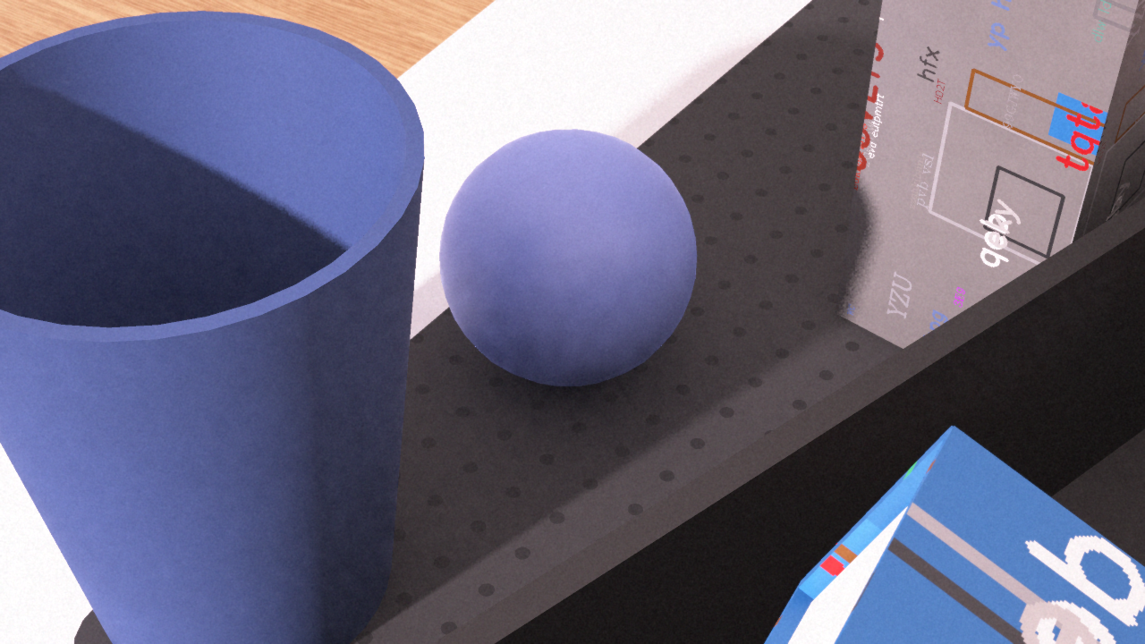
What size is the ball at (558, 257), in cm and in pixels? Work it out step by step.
True size ~ 5.5 cm
Edge pixels: (439, 257), (696, 257)
Apparent size = 696 - 439 = 257 px
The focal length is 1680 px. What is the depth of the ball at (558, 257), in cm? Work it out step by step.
Depth = focal length * true size / apparent size = 1680 * 5.5 / 257 = 36.0 cm
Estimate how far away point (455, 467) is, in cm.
36.3
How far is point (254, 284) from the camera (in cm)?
33.3
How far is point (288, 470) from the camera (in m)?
0.275
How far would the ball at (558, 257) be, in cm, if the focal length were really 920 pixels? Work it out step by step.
Depth = focal length * true size / apparent size = 920 * 5.5 / 257 = 19.7 cm
